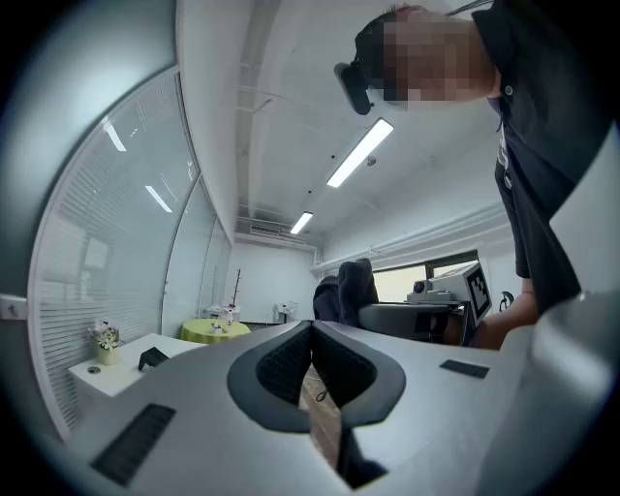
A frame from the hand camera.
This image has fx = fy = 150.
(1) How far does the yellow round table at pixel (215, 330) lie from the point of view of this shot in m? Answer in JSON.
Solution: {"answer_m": 1.19}
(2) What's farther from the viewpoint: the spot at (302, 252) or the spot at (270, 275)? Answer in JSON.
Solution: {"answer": "spot at (302, 252)"}
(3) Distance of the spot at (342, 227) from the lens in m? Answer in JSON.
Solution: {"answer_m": 3.96}
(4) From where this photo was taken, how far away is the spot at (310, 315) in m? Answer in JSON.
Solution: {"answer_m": 4.34}
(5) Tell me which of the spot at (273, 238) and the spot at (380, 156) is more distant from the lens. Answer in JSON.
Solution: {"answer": "spot at (273, 238)"}
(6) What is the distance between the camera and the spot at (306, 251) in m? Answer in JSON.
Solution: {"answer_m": 4.96}
